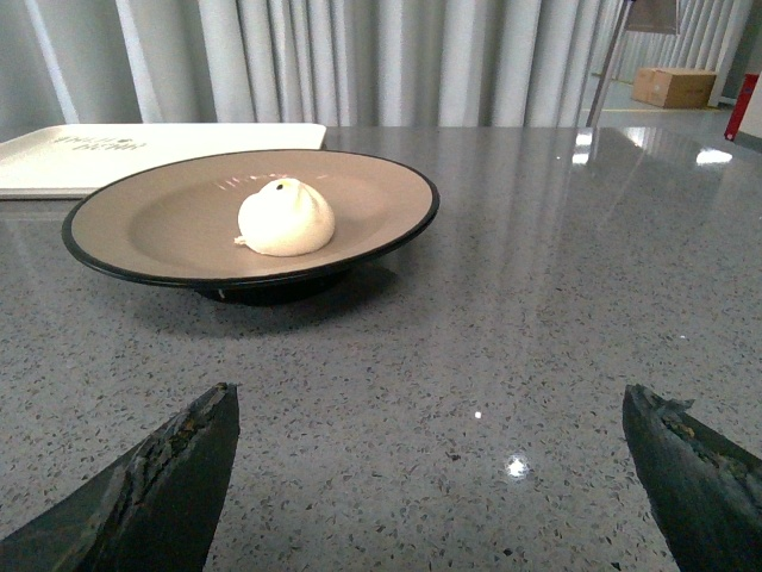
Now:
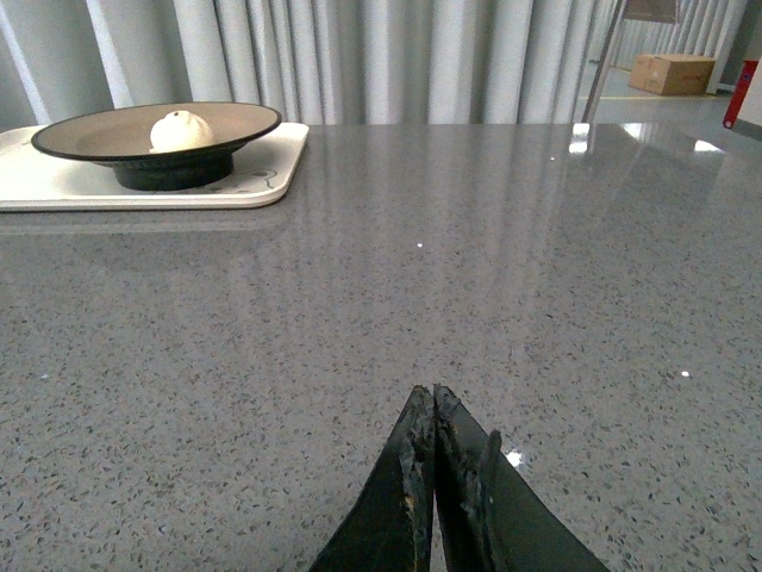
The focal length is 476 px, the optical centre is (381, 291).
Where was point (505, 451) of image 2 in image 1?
[522, 394]
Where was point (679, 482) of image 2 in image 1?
hidden
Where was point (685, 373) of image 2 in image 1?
[682, 336]
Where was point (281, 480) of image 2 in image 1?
[325, 414]
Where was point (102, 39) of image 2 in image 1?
[131, 43]
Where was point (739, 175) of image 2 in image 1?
[737, 174]
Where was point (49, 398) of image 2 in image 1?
[110, 349]
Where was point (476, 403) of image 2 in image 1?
[495, 357]
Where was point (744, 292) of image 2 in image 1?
[738, 272]
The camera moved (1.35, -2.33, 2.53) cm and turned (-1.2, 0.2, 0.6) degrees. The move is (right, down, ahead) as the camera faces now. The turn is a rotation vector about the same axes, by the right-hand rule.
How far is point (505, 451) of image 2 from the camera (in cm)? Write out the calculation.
Same point in image 1: (522, 394)
Lens distortion: small
Corrected for the turn = (522, 394) rotated by (1.2, -0.2, -0.6) degrees = (521, 382)
Shift in y = 382 - 451 = -69 px
Pixels from centre = 382 - 291 = 91 px
Depth = (focal length · move down - pixels from centre · move ahead) / shift = (476 · (-2.33) - 91 · 2.53) / (-69) = (-1109.08 - 230.23) / (-69) = -1339.31 / (-69) = 19.4 cm
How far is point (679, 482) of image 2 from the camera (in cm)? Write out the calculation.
Same point in image 1: hidden, so can't triangulate
Depth ≈ 18.2 cm
